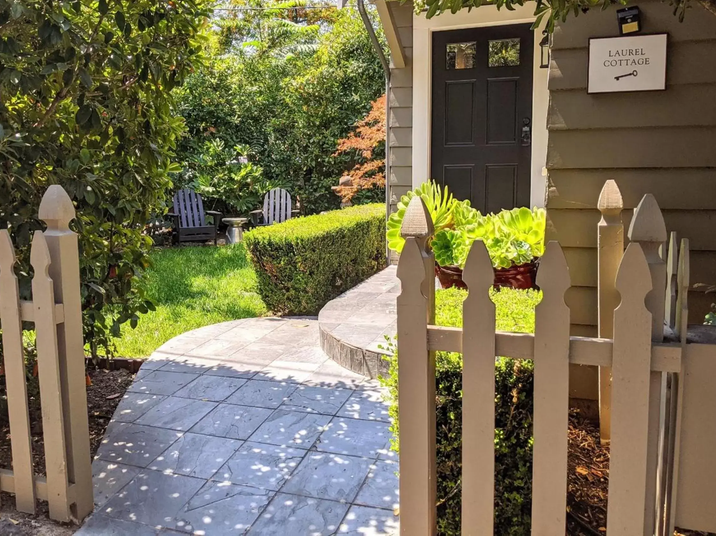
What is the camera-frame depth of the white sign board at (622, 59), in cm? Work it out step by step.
Edge pixels: (587, 63), (666, 63)
True size across the view ≈ 35.1 cm
Size in pixels = 666 - 587 = 79 px
Focal length ≈ 570 px
Distance from the camera = focal length · true size / size in pixels = 570 · 35.1 / 79 = 253.3 cm
